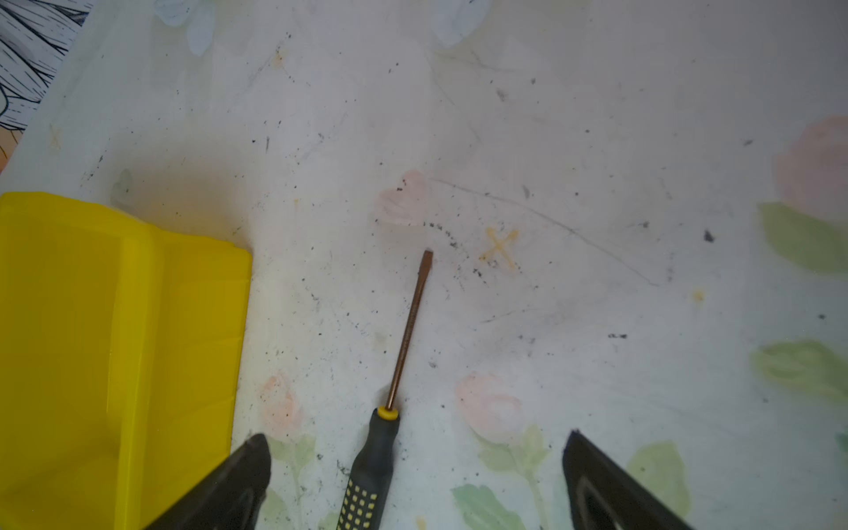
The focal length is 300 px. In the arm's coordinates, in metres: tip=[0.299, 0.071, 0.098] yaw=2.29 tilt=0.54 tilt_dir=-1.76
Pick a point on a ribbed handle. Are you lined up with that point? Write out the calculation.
Ribbed handle: pixel (373, 463)
Where the gripper would land: (470, 357)
Offset right in the image ~ -0.054 m
Offset up in the image ~ -0.062 m
Image right, in the arm's axes = (cos(yaw), sin(yaw)) = (cos(2.29), sin(2.29)) = (-0.659, 0.752)
Image up, in the arm's axes = (-sin(yaw), cos(yaw)) = (-0.752, -0.659)
Move = offset right * image right + offset up * image up = -0.054 * (-0.659, 0.752) + (-0.062) * (-0.752, -0.659) = (0.082, 0.000) m
Goal = tip + move = (0.299, 0.071) + (0.082, 0.000) = (0.381, 0.071) m
Distance to move = sqrt(0.082**2 + 0.000**2) = 0.082 m
Lined up (within 0.02 m)? 0.082 >= 0.02, so no
